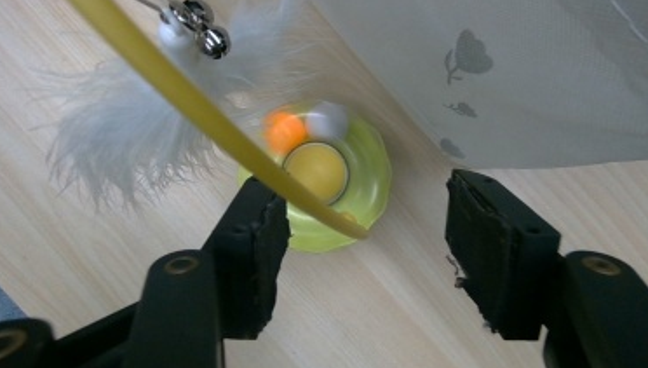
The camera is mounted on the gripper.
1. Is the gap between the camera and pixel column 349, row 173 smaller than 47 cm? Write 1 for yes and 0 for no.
1
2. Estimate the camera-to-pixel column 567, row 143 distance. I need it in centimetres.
14.8
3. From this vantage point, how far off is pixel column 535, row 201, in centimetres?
26.9
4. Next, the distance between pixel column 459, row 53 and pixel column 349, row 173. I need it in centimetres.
8.5
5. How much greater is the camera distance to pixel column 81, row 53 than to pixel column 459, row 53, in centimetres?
10.1
